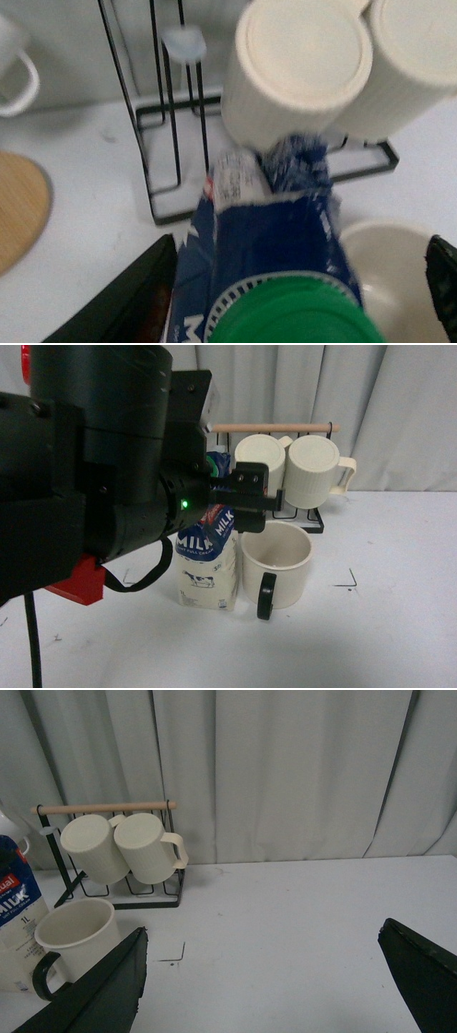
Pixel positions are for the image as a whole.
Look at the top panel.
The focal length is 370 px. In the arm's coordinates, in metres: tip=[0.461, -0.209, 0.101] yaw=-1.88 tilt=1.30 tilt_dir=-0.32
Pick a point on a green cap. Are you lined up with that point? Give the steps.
Green cap: at (289, 331)
Going straight down, the gripper lands at: (292, 238)
Gap right in the picture ≈ -0.006 m
Gap up in the picture ≈ -0.036 m
Picture right, in the arm's axes = (cos(yaw), sin(yaw)) = (cos(-1.88), sin(-1.88)) = (-0.304, -0.953)
Picture up, in the arm's axes = (-sin(yaw), cos(yaw)) = (0.953, -0.304)
Move = gap right * picture right + gap up * picture up = -0.006 * (-0.304, -0.953) + (-0.036) * (0.953, -0.304) = (-0.032, 0.017) m
Goal = tip + move = (0.461, -0.209) + (-0.032, 0.017) = (0.429, -0.192) m
Distance to move = sqrt((-0.032)^2 + 0.017^2) = 0.036 m
Lined up (within 0.02 m)? 0.036 >= 0.02, so no
